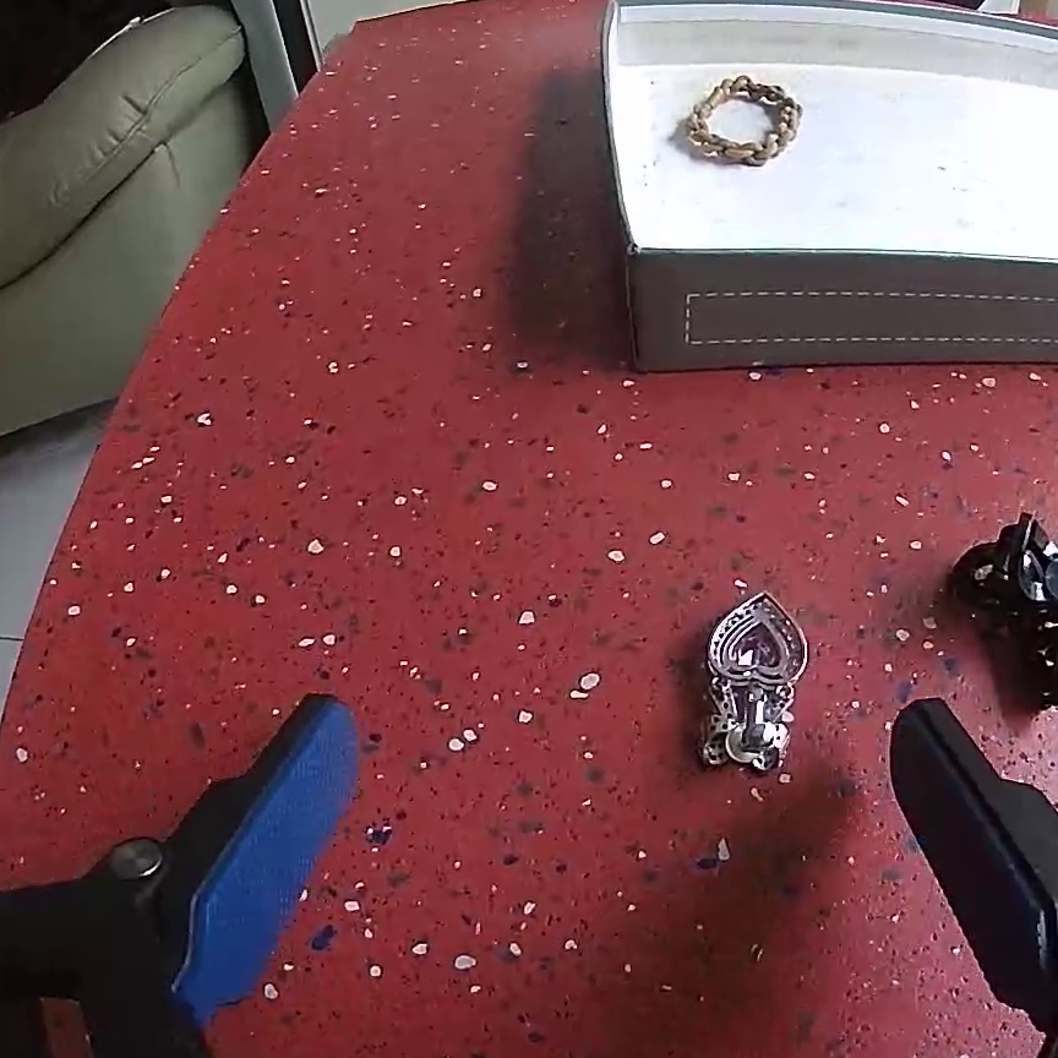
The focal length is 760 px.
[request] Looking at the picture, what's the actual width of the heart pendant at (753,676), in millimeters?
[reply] 16 millimeters.
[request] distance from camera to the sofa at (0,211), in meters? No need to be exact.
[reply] 0.59 meters.
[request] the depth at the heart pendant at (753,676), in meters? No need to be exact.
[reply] 0.13 meters.
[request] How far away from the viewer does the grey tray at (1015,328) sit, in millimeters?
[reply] 171 millimeters.
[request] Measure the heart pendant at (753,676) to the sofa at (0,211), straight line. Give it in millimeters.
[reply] 924 millimeters.
